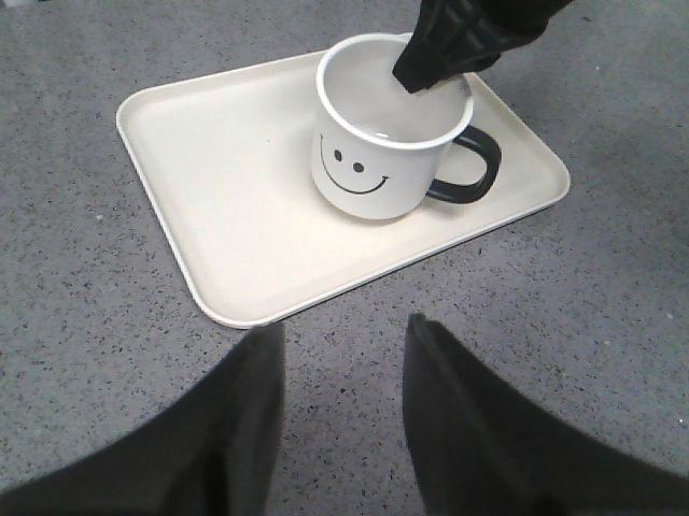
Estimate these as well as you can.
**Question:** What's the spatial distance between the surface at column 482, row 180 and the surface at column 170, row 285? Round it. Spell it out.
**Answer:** Twenty-one centimetres.

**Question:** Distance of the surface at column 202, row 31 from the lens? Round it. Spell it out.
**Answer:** Forty-eight centimetres.

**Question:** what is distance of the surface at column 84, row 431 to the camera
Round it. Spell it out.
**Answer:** Twenty-seven centimetres.

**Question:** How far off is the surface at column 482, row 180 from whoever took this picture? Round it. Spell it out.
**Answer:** Thirty-four centimetres.

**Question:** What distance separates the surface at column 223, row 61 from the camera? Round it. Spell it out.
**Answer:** Forty-six centimetres.

